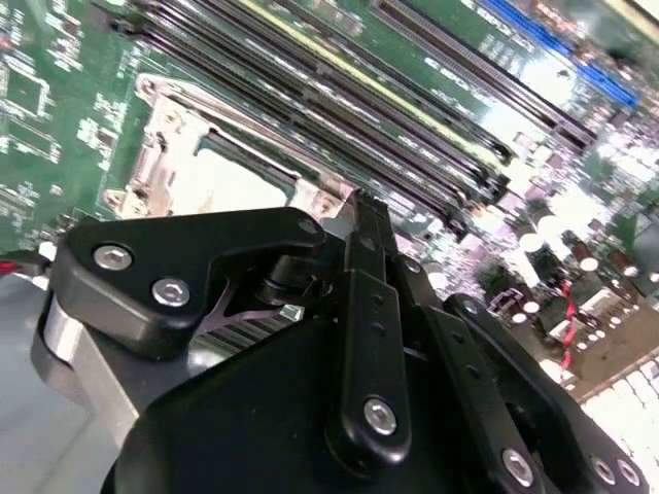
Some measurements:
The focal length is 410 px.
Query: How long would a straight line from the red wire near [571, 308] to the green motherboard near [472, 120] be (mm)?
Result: 81
